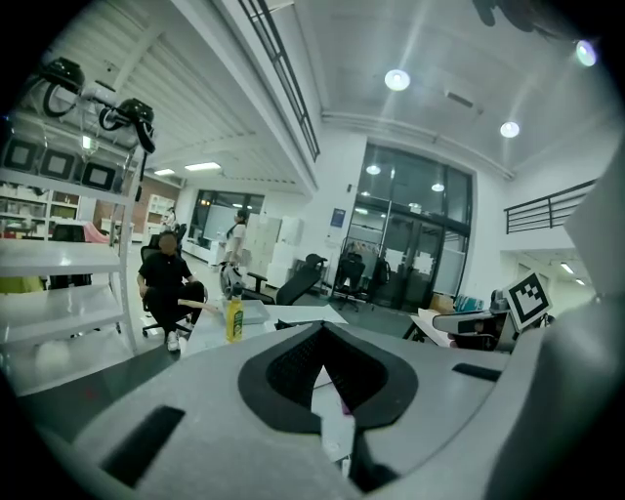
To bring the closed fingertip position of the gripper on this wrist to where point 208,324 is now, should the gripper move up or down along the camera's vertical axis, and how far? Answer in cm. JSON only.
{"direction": "down", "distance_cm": 22.6}

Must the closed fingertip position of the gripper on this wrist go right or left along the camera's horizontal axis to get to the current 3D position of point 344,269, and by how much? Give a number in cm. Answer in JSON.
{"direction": "right", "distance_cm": 50.4}

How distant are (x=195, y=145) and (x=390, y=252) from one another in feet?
16.46

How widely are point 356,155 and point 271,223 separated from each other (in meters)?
2.87

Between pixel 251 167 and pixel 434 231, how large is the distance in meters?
4.94

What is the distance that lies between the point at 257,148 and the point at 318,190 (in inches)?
70.46

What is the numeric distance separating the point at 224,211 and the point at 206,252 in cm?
147.2

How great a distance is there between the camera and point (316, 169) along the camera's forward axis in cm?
366.2

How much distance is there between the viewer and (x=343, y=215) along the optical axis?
11.535 feet

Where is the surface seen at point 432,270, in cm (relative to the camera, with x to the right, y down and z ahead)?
(299.3, 52.9, 333.3)

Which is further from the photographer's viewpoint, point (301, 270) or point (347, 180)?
point (347, 180)

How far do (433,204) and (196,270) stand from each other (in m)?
6.59

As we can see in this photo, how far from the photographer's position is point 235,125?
165.4 cm

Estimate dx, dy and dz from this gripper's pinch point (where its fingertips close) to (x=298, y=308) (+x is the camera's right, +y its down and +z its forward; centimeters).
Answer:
(-12.5, 27.5, 70.3)

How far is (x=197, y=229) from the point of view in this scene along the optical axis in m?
4.39

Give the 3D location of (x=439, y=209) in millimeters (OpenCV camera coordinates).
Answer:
(3365, -1157, 3355)

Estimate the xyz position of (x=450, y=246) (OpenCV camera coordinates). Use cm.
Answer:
(363.3, -12.3, 327.9)

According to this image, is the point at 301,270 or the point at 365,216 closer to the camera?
the point at 301,270

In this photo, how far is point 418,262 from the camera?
3.40 metres

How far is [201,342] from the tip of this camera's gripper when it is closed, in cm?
51.6

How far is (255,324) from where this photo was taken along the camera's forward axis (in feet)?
1.82

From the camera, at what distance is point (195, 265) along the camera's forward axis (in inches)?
138.07

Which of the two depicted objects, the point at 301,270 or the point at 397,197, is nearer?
the point at 301,270

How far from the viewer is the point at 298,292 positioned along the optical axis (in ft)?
4.33

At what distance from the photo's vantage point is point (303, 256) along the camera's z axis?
360.0 cm
